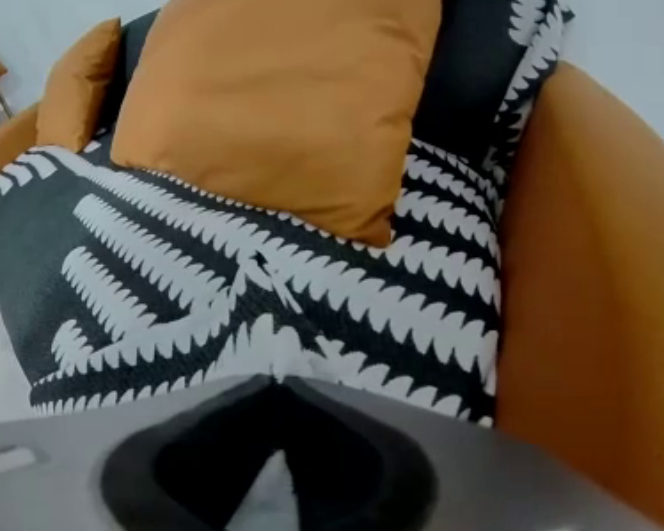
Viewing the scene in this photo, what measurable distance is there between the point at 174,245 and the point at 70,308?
149mm

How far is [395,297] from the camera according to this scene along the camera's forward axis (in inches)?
8.83

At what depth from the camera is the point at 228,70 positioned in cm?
25.4

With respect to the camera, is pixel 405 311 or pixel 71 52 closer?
pixel 405 311

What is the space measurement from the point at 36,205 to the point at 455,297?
0.74 metres

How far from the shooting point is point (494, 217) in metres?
0.34

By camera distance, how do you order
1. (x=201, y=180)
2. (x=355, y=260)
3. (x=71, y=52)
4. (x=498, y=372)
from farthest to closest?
(x=71, y=52) → (x=201, y=180) → (x=355, y=260) → (x=498, y=372)

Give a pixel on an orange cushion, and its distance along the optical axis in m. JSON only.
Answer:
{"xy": [297, 73], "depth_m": 0.236}

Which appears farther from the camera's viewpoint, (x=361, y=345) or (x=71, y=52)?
(x=71, y=52)

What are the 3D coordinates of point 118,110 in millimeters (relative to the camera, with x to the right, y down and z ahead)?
(-613, -456, 553)

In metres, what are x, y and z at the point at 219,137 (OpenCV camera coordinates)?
(-0.129, -0.151, 0.275)

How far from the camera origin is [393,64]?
22.6 centimetres

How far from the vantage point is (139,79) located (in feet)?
1.03

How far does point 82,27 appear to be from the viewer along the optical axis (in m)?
0.51

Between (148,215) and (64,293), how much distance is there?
0.15 metres

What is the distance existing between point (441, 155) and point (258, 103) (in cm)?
24.5

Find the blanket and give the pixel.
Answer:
(242, 269)

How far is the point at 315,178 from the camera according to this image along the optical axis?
0.832 feet

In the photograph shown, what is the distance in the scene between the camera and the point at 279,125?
25.1 centimetres
